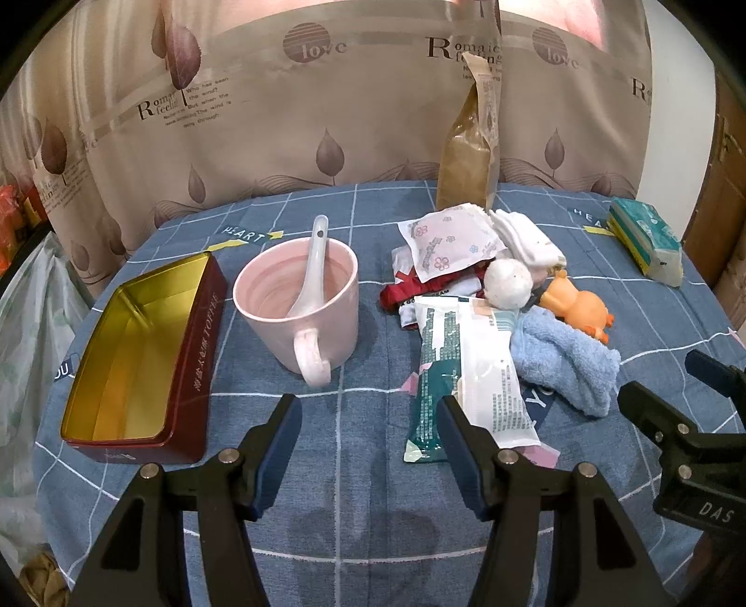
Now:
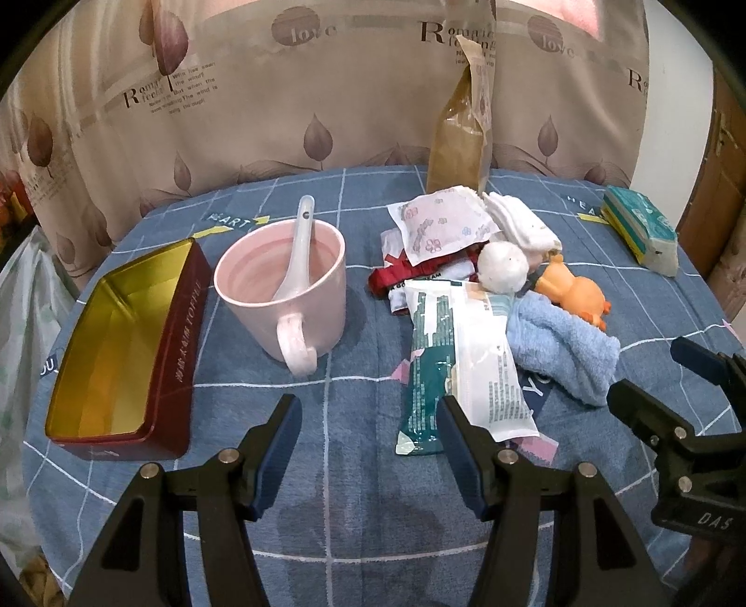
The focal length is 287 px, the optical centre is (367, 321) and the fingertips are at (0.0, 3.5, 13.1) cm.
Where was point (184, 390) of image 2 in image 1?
[201, 398]
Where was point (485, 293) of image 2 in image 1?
[491, 309]
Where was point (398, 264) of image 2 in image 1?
[408, 280]
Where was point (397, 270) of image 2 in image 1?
[407, 286]
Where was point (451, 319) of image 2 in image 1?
[458, 334]
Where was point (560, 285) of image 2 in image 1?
[564, 299]
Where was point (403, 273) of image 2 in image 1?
[412, 290]
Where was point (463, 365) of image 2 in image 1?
[468, 378]
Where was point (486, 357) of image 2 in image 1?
[490, 371]
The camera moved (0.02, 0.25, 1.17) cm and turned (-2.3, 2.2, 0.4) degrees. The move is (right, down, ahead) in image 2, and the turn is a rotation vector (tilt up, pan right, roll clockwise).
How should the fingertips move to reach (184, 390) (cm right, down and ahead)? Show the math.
In image 1: (201, 398)
Lens distortion: too large to triangulate
Estimated depth ~ 19.7 cm
Right of the camera ~ -15.1 cm
Down from the camera ~ 5.7 cm
From the fingertips = (right, down, depth) - fingertips = (-15.1, 5.7, 19.7) - (0.0, 3.5, 13.1) = (-15.1, 2.2, 6.6) cm
Between the fingers? no
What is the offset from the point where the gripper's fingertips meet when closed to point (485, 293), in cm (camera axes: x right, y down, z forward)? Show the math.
In image 1: (491, 309)
Lens distortion: small
With the camera's turn undone = (491, 309) rotated by (2.3, -2.2, -0.4) degrees = (478, 297)
Disparity in x = 478 - 485 = -7 px, too small to triangulate
Estimated depth ~ 20.8 cm
Right of the camera ~ 9.1 cm
Down from the camera ~ -2.1 cm
From the fingertips = (right, down, depth) - fingertips = (9.1, -2.1, 20.8) - (0.0, 3.5, 13.1) = (9.1, -5.6, 7.7) cm
Between the fingers? no
